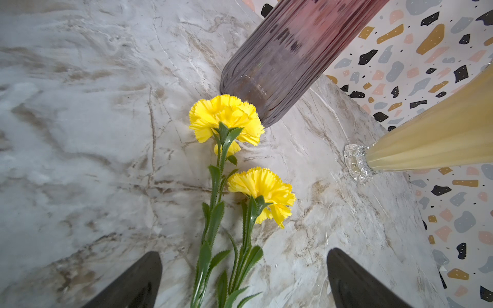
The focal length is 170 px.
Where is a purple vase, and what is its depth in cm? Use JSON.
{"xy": [288, 53], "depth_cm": 17.1}
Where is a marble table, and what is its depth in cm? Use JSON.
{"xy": [80, 133], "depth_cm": 14.3}
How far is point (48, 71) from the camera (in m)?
0.14
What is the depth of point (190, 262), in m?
0.16
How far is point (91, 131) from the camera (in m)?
0.15
